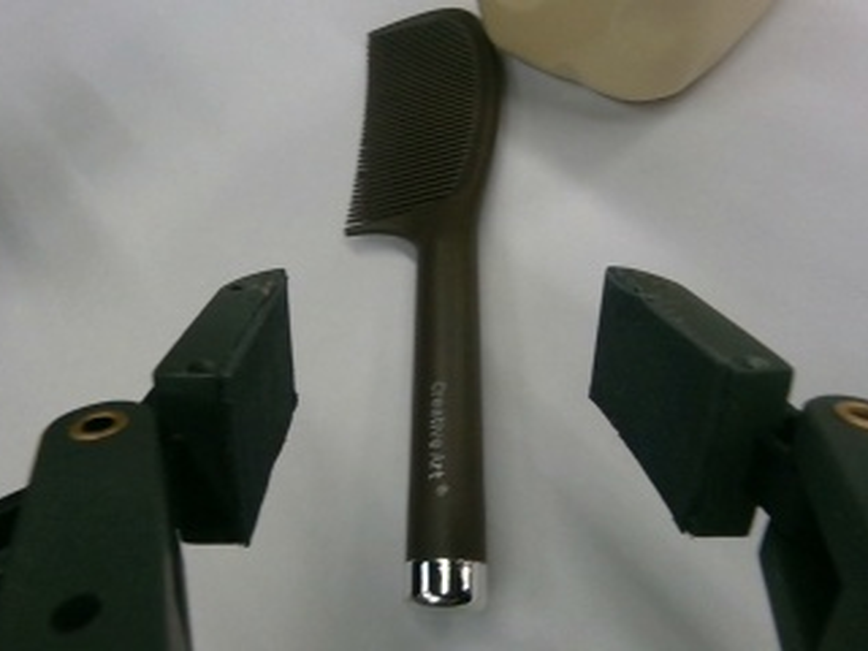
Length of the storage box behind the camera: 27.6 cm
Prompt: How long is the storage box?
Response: The storage box is 27.6 cm long.

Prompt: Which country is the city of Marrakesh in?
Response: Marrakesh is in Morocco.

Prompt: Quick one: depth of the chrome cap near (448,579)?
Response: approximately 12.7 centimetres

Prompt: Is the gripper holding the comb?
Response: No, the comb is lying between the open jaws.

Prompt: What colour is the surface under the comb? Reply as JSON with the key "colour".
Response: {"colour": "white"}

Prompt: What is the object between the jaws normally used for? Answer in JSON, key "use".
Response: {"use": "combing hair"}

